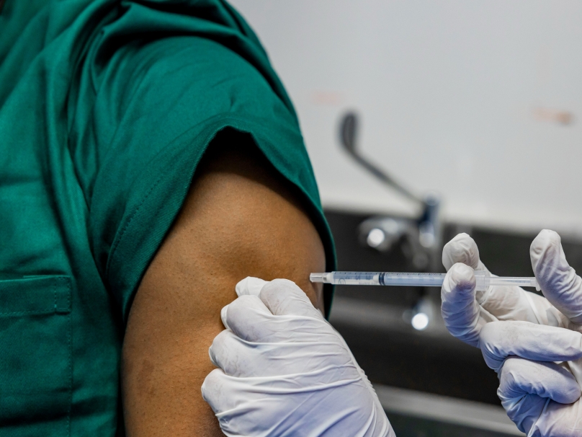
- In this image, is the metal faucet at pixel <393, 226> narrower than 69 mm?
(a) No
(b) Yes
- a
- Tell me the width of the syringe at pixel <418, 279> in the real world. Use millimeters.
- 9 mm
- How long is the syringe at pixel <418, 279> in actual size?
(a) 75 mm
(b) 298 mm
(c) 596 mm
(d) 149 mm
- d
